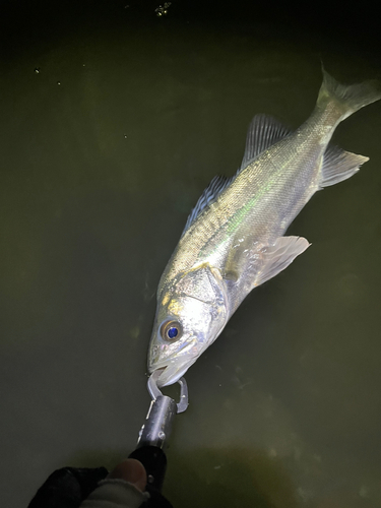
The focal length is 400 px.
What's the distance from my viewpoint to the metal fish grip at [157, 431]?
approximately 367 mm
